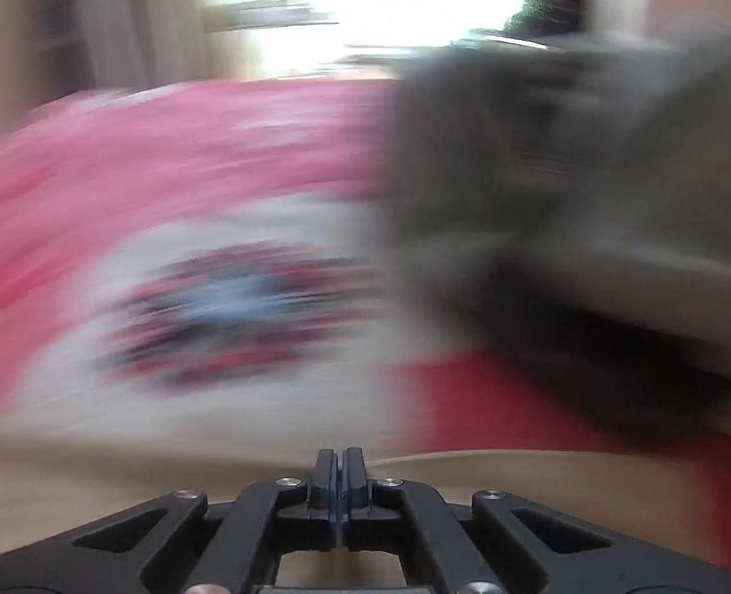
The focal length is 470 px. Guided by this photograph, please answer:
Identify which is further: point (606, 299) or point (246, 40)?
point (246, 40)

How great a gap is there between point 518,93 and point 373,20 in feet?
7.10

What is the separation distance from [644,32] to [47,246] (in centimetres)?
155.0

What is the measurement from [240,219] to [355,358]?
0.500ft

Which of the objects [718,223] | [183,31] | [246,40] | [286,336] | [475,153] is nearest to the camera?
[718,223]

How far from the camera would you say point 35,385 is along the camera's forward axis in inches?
7.25

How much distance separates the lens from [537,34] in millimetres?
1569

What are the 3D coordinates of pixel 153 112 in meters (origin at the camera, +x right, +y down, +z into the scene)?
(-0.267, -0.244, 0.521)

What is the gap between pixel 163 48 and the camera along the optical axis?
4.481ft

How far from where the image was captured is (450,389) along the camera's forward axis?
190mm

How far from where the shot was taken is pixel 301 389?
0.617 feet

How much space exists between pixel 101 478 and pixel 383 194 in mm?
230

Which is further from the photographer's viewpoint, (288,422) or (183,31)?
(183,31)

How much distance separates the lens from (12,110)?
1.14m

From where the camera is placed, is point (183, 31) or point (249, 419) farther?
point (183, 31)

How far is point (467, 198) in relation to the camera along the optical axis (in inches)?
9.70

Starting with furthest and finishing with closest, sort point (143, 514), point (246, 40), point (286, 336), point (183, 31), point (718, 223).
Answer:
point (246, 40), point (183, 31), point (286, 336), point (718, 223), point (143, 514)

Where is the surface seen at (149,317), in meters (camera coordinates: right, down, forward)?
(-0.112, 0.008, 0.224)

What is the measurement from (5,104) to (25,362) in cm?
151.6

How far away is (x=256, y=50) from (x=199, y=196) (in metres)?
2.02

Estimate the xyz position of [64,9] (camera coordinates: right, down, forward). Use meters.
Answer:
(-0.942, -0.976, 1.055)

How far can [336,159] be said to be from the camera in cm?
37.8

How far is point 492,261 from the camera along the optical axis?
21.3cm
